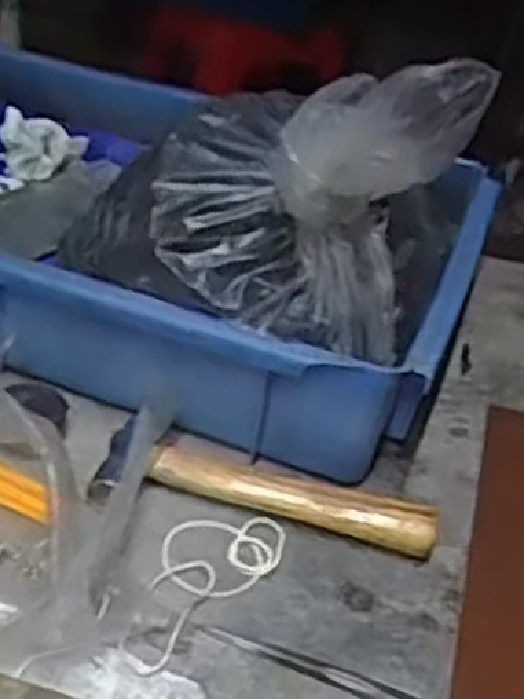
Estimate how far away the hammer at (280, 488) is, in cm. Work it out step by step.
Edges: (106, 457), (439, 521)
Real size across the view ≈ 15.9 cm
Size in pixels = √((439 - 106)² + (521 - 457)²) = 339 px
Focal length ≈ 980 px
Depth = focal length × real size / size in pixels = 980 × 15.9 / 339 = 46.0 cm
